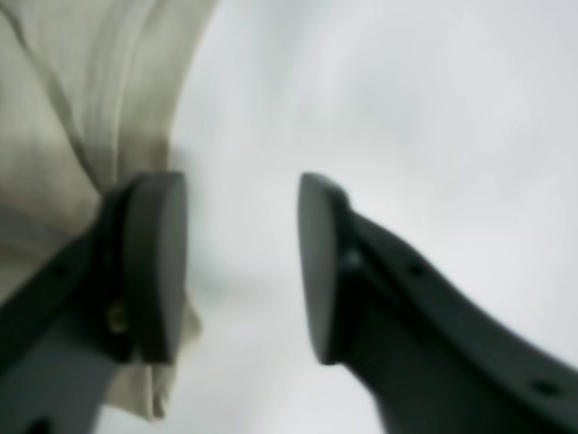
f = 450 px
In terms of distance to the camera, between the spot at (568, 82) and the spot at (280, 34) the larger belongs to the spot at (568, 82).
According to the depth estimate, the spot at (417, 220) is 19 cm from the camera.
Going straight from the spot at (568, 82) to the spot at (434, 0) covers 7 cm.
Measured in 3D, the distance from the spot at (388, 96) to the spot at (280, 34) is 5 cm.
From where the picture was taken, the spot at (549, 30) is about 20 cm away.
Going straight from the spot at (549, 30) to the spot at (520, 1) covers 2 cm.
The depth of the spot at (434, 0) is 18 cm.
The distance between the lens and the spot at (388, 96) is 18 cm.
